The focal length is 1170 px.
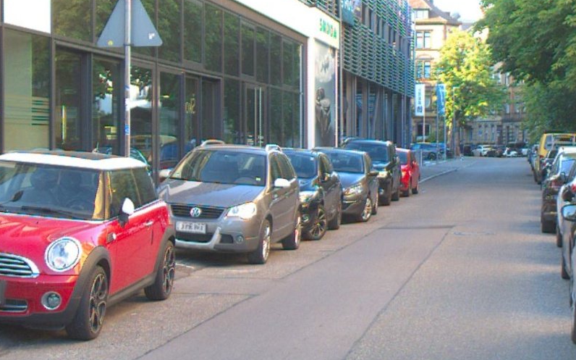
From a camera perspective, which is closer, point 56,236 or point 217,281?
point 56,236

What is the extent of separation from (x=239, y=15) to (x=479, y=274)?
657 inches

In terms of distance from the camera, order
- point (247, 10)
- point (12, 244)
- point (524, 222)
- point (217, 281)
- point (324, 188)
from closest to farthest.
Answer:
point (12, 244)
point (217, 281)
point (324, 188)
point (524, 222)
point (247, 10)

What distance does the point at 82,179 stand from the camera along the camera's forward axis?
10.6m

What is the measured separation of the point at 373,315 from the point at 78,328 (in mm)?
2733

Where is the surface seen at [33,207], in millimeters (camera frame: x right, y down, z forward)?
(-2225, 228, 10232)

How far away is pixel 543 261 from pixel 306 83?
76.4ft

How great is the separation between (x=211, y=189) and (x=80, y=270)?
6344 mm

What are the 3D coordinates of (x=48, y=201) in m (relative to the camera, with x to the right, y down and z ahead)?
(-2.15, 0.18, 10.53)

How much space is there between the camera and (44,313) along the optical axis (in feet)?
30.5

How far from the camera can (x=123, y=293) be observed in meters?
10.7

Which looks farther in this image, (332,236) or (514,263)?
(332,236)

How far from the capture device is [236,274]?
47.3 ft

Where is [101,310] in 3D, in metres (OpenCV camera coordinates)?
(-1.57, 1.05, 9.92)

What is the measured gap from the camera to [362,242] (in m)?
19.2

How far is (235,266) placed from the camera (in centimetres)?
1548

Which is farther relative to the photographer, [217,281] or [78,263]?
[217,281]

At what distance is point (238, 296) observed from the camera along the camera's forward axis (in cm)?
1233

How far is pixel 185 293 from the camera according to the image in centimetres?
1270

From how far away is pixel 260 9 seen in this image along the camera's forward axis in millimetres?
31443

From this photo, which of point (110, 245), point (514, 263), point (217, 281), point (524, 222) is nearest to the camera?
point (110, 245)

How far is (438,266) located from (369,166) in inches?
441

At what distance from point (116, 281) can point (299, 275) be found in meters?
4.22
